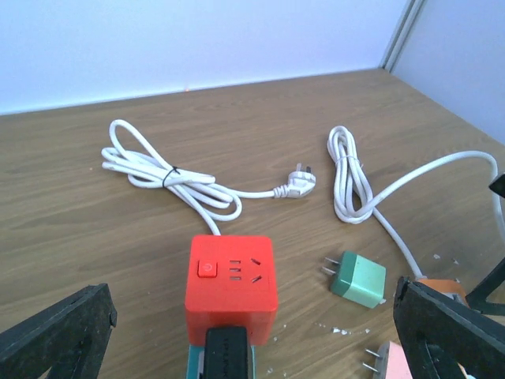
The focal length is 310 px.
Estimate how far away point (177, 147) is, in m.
0.432
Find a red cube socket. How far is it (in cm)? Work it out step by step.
Position in the image: (232, 287)
Edges: (186, 290), (276, 290)
Size in the image = 276 - 186 = 90 px
True size ~ 5.8 cm
Distance from the camera = focal length * true size / size in the image = 310 * 5.8 / 90 = 20.0 cm
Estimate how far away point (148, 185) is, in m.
0.357
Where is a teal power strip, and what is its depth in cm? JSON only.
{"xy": [195, 355], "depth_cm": 22.4}
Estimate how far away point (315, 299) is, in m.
0.302
